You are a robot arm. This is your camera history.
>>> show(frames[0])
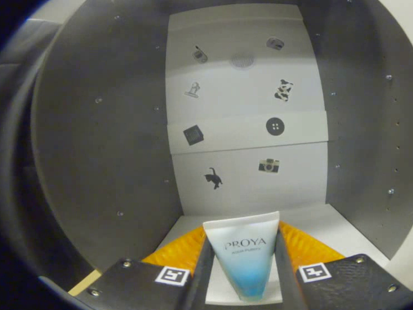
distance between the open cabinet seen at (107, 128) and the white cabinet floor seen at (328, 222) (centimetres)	39.3
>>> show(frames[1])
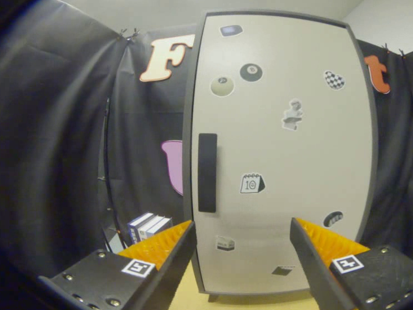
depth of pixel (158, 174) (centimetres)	81.7
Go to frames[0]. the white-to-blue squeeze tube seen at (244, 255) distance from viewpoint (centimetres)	10.7
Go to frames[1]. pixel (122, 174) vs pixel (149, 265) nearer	pixel (149, 265)
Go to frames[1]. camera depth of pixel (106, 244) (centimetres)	80.4
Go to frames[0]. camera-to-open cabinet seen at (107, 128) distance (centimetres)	21.0
